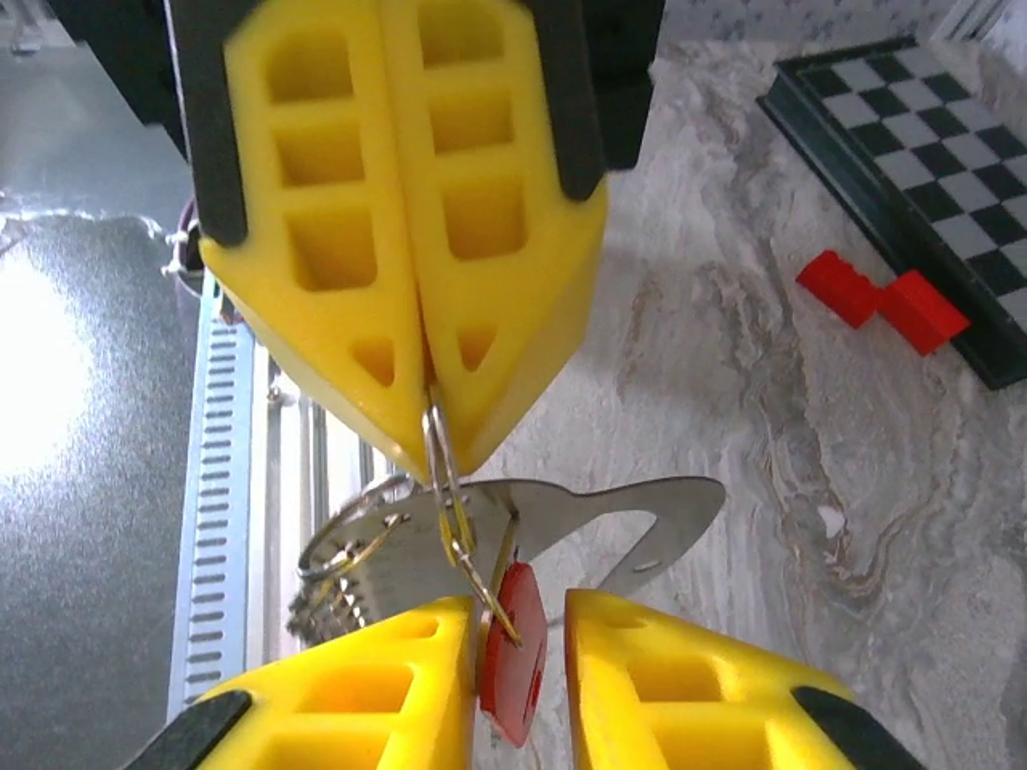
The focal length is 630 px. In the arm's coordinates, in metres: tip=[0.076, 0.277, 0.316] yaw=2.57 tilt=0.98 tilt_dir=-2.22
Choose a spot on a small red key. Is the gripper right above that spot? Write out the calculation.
Small red key: pixel (515, 674)
Spot straight below the gripper: (519, 628)
Error right in the picture ≈ 0.000 m
Error up in the picture ≈ -0.006 m
Picture right, in the arm's axes = (cos(yaw), sin(yaw)) = (cos(2.57), sin(2.57)) = (-0.841, 0.541)
Picture up, in the arm's axes = (-sin(yaw), cos(yaw)) = (-0.541, -0.841)
Move = error right * picture right + error up * picture up = 0.000 * (-0.841, 0.541) + (-0.006) * (-0.541, -0.841) = (0.003, 0.005) m
New position = tip + move = (0.076, 0.277) + (0.003, 0.005) = (0.079, 0.282) m
Length of the move = sqrt(0.003^2 + 0.005^2) = 0.006 m
Lined up (within 0.02 m)? 0.006 < 0.02, so yes
